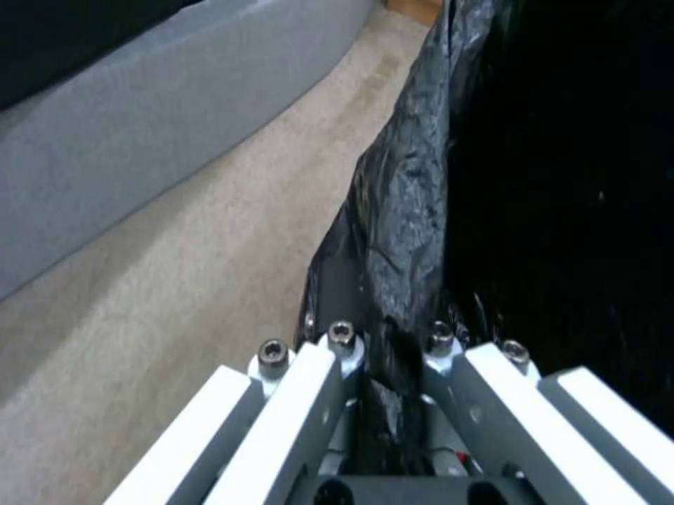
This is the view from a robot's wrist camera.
camera-to-point at (335, 73) distance: 78.5 centimetres.
the point at (367, 88) camera depth: 78.0 centimetres.
nearest pick (the point at (286, 26), the point at (93, 123)): The point at (93, 123).
the point at (120, 295) depth: 44.9 centimetres.
spatial distance the point at (31, 198) to the point at (93, 123): 9.2 centimetres.
range to the point at (31, 198): 38.6 centimetres.
the point at (335, 73) to the point at (286, 26) straight line: 21.3 centimetres.
